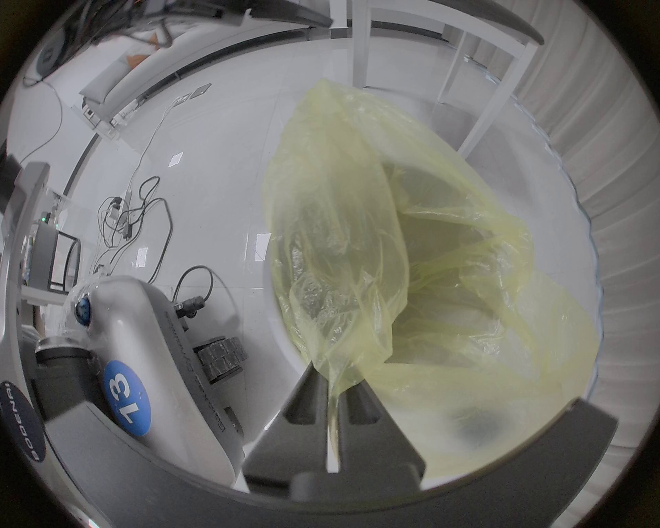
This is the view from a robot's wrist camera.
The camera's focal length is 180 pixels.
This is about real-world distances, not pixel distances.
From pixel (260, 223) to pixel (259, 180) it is 5.3 in.
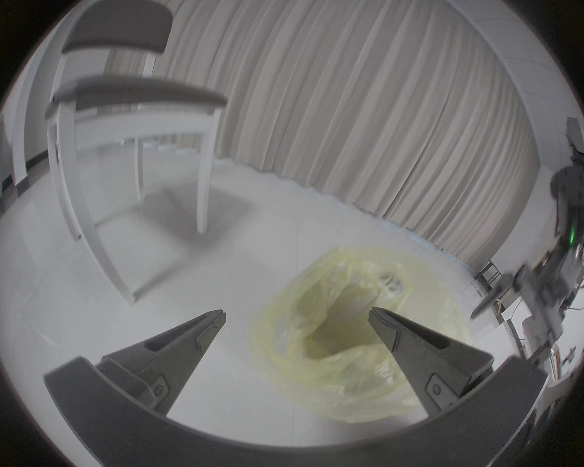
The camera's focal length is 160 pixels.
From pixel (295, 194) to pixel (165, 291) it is 23.5 in.
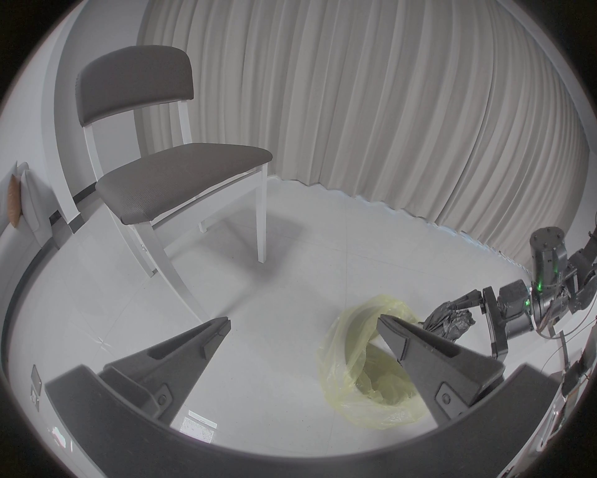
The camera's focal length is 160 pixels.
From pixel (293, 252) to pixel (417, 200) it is 46.2 in.
